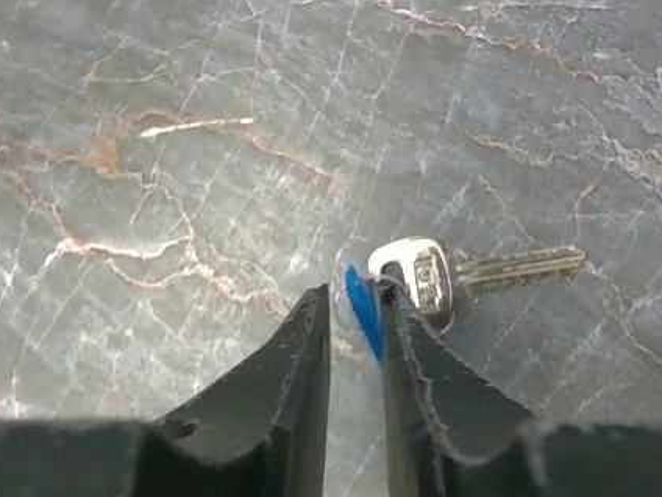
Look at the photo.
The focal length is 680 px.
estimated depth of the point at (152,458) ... 4cm
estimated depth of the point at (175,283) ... 19cm
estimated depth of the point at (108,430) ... 3cm
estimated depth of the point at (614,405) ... 16cm
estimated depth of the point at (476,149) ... 17cm
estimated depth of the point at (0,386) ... 20cm
